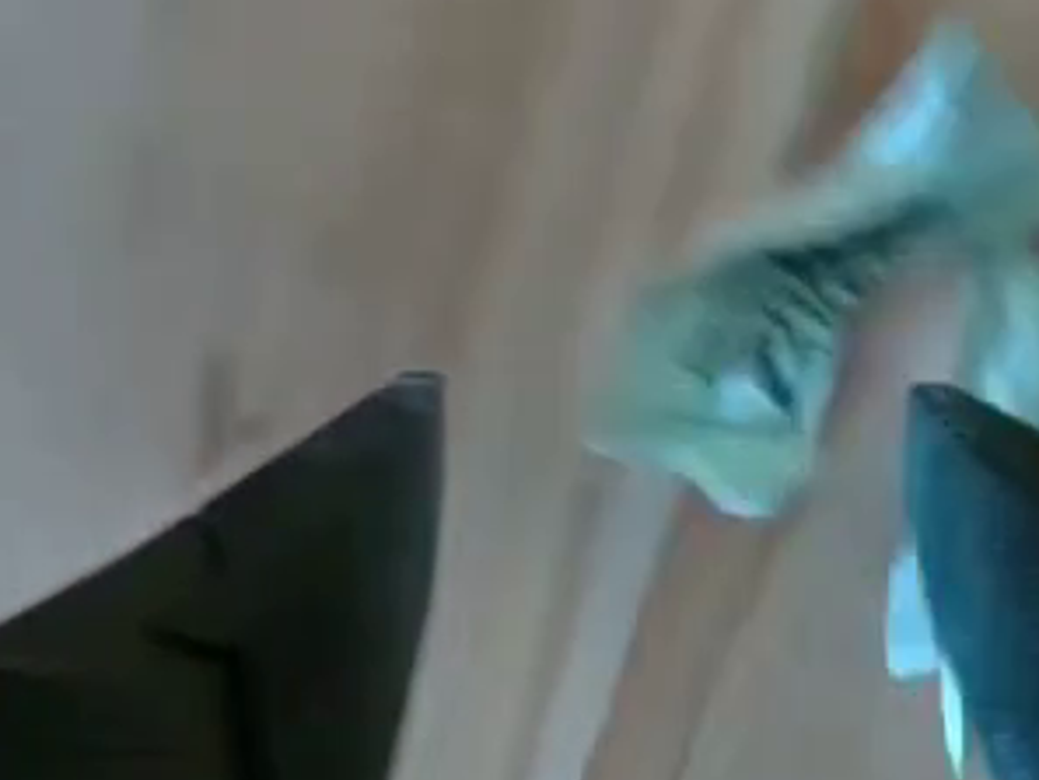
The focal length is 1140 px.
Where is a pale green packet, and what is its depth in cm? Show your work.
Location: (949, 176)
Edges: (649, 464), (1015, 98)
Span in pixels = sqrt((1015 - 649)^2 + (464 - 98)^2) = 518 px
Actual span ≈ 5.7 cm
Distance from the camera = focal length * actual span / span in pixels = 1140 * 5.7 / 518 = 12.5 cm
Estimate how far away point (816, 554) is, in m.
0.134
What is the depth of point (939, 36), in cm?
12.4
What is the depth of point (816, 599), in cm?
13.5
